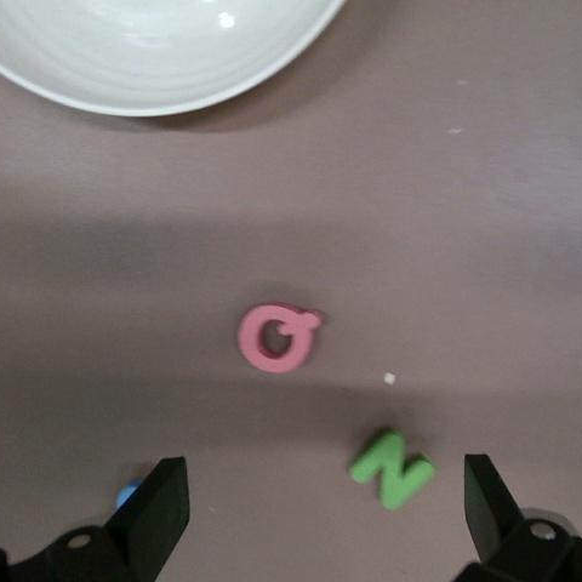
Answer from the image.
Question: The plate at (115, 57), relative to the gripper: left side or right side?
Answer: left

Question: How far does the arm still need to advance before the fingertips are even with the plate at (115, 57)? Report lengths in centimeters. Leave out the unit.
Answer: 5.2

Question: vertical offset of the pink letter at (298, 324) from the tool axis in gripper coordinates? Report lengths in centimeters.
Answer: 3.9 up

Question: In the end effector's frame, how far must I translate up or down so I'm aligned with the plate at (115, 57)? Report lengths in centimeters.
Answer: 15.5 up

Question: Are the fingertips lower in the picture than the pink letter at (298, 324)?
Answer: yes

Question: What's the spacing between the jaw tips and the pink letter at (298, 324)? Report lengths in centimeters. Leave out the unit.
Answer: 7.1

